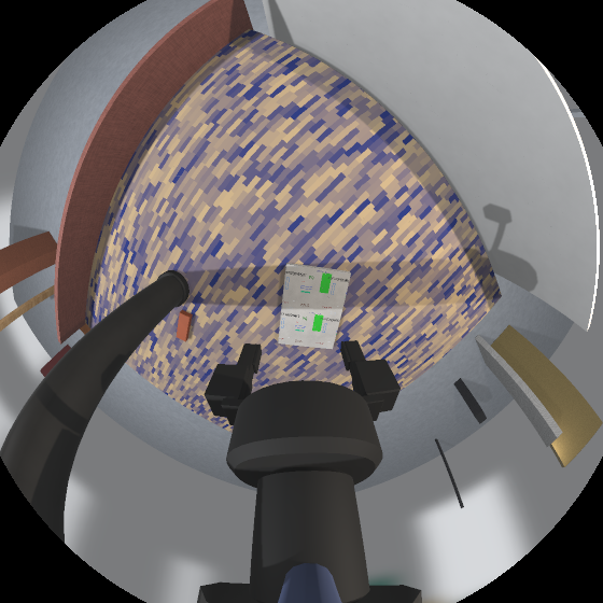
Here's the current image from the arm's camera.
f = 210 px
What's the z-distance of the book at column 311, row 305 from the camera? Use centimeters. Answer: Its depth is about 45.4 centimeters.
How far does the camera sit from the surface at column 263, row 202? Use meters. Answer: Looks like 0.374 meters.
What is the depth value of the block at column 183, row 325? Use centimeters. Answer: I'd estimate 47.3 centimeters.
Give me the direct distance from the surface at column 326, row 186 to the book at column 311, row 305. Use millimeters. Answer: My estimate is 247 millimeters.
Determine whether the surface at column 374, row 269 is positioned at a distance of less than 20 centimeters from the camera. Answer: no
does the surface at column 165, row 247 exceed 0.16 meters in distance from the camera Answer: yes
